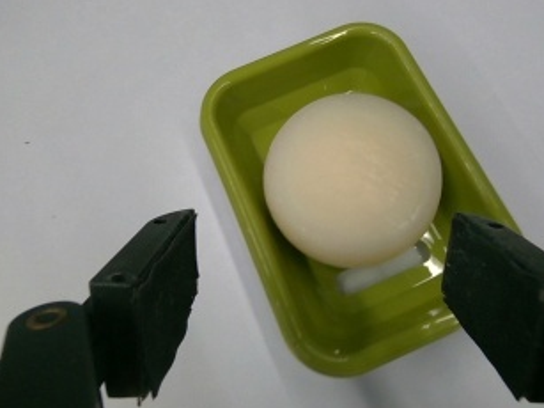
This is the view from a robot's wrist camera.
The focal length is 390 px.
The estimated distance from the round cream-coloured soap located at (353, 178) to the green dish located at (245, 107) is 6.8 centimeters.
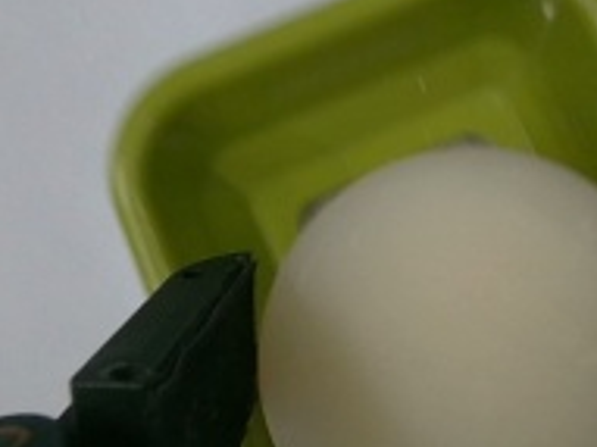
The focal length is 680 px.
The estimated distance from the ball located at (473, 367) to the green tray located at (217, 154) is 6.7 centimeters.
